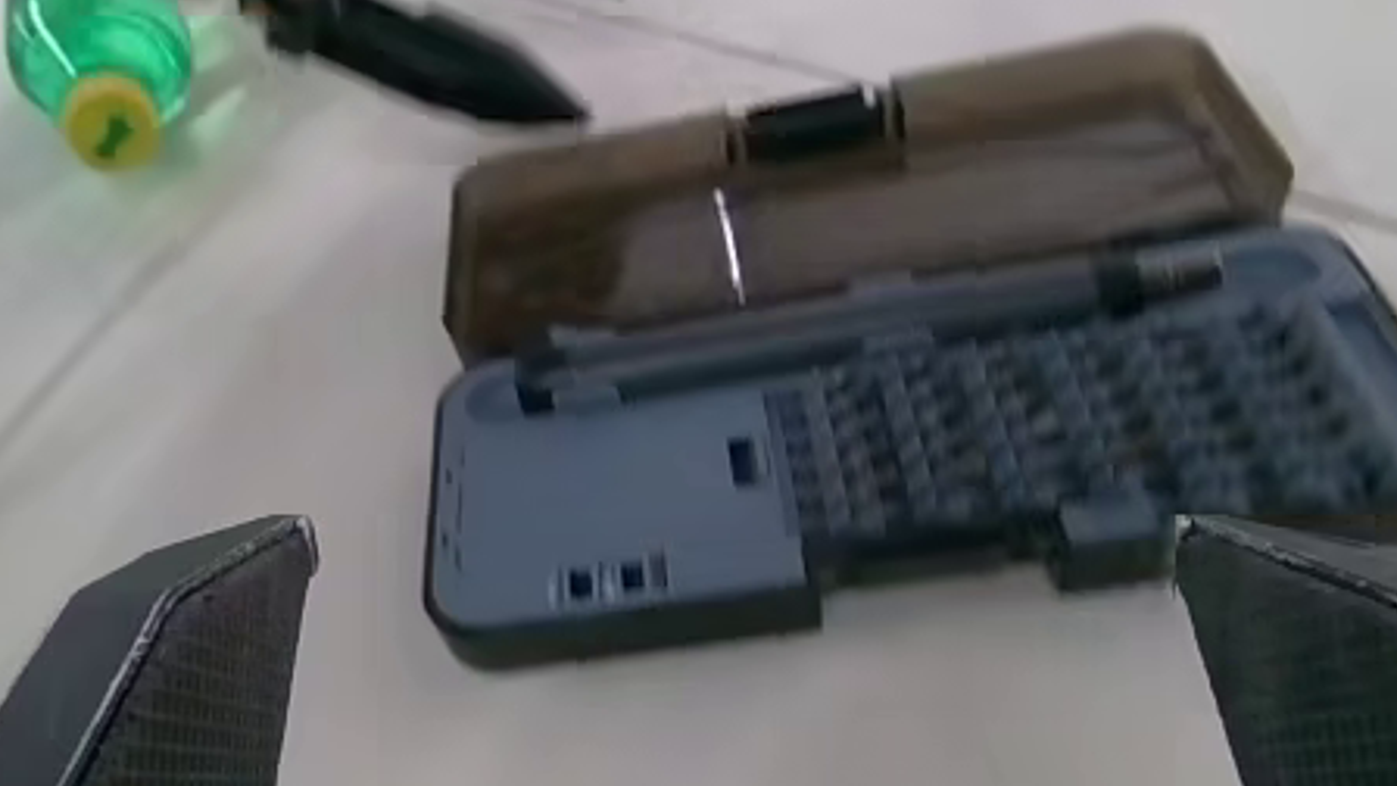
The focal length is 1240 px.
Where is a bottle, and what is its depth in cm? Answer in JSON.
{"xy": [101, 29], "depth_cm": 42.3}
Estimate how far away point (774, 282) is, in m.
0.318
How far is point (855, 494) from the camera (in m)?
0.254
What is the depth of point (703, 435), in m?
0.275
